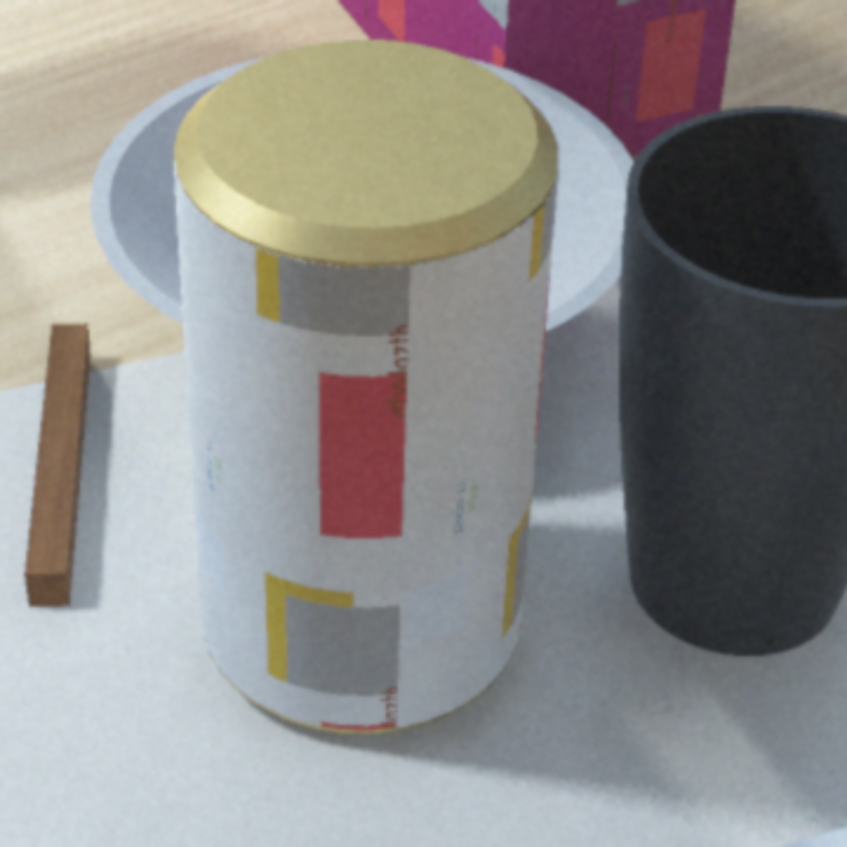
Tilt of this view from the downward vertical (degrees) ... 49
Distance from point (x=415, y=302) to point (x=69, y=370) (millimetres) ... 161
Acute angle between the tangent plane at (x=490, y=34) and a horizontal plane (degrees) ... 90
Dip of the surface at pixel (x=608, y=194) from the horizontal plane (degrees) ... 45
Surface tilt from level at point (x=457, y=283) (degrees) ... 90
